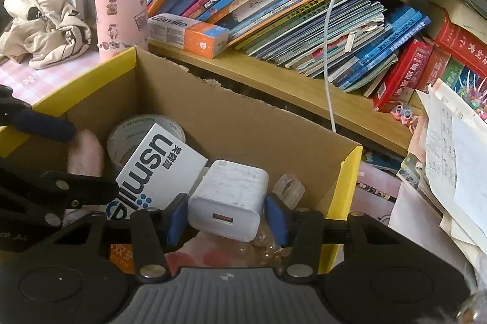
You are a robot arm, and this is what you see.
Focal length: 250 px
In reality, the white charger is 3.7 cm wide.
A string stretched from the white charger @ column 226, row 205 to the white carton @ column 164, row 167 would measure 7.8 cm.
